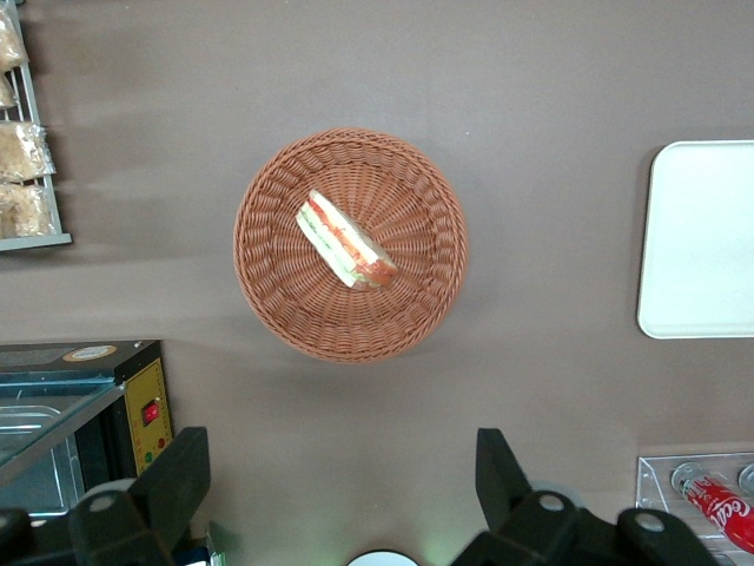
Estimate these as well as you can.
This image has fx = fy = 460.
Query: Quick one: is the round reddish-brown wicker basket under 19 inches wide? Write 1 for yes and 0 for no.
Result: 1
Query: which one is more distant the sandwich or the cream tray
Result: The cream tray sits farther back.
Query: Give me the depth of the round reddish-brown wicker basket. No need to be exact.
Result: Depth: 24 inches.
